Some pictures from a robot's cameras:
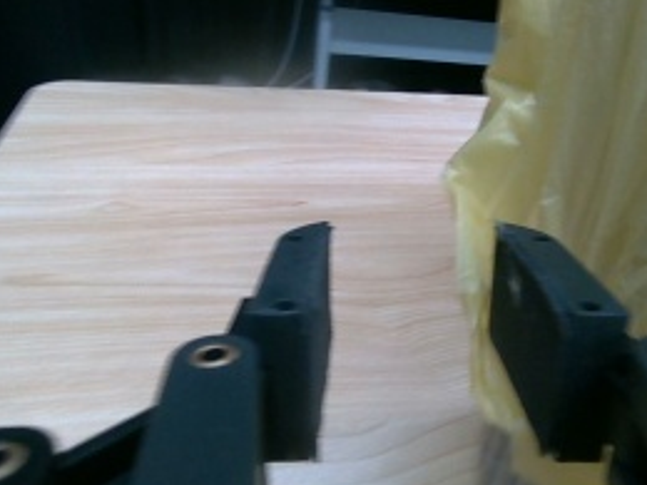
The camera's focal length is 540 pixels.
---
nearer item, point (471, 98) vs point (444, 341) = point (444, 341)
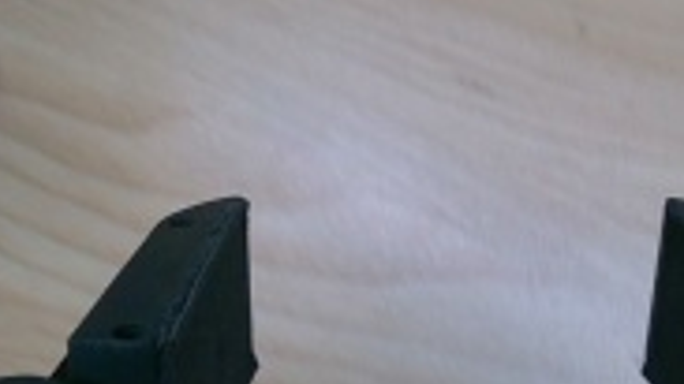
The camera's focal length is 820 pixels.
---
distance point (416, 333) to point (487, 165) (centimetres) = 5
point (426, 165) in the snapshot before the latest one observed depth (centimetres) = 37
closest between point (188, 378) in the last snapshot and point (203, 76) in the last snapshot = point (188, 378) in the last snapshot
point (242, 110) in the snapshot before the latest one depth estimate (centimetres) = 41
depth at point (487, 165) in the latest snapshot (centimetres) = 21
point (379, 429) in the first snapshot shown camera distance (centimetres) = 20
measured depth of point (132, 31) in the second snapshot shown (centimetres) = 24
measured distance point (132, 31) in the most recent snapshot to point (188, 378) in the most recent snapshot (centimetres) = 18
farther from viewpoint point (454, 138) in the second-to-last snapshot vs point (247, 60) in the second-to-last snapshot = point (247, 60) in the second-to-last snapshot
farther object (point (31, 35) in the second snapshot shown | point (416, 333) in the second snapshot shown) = point (31, 35) in the second snapshot shown
